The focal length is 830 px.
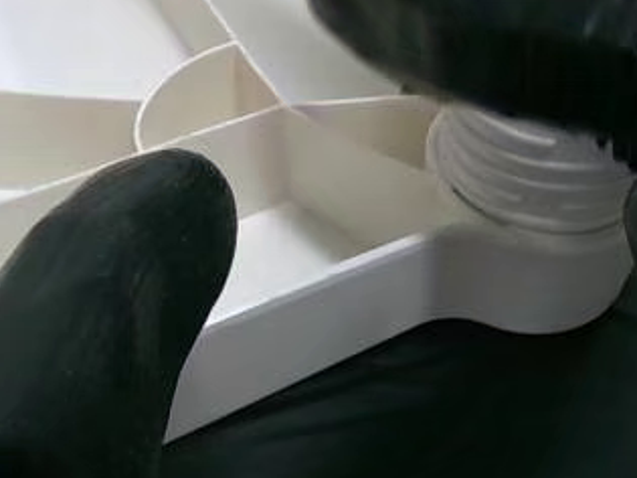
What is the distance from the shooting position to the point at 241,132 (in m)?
0.192

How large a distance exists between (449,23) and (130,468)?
7.8 cm

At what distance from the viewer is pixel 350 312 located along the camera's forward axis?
175 mm

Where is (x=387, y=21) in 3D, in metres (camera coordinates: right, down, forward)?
(0.011, -0.035, 0.129)

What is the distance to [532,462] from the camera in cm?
17.6

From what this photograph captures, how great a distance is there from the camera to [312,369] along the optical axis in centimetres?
18.3

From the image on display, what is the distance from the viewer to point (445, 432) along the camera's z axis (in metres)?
0.179

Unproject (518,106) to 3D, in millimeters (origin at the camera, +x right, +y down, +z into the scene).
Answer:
(29, -19, 116)

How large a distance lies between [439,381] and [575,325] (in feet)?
0.111

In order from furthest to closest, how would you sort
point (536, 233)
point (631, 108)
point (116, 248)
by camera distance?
point (536, 233), point (631, 108), point (116, 248)

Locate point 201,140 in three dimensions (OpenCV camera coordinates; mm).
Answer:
(-26, -22, 186)

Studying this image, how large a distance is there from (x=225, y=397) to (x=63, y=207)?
9.8 cm

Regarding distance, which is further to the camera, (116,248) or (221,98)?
(221,98)

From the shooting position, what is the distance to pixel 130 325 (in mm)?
71

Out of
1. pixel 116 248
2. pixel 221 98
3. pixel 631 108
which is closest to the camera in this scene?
pixel 116 248

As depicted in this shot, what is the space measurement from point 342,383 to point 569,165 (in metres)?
0.070

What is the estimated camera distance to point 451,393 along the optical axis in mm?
184

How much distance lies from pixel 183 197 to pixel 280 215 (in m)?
0.120

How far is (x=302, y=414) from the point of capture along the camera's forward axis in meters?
0.181

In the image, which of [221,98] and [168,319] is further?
[221,98]

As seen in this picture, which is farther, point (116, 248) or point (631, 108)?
point (631, 108)

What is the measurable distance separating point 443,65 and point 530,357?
0.091m

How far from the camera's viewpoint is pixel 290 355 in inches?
6.90
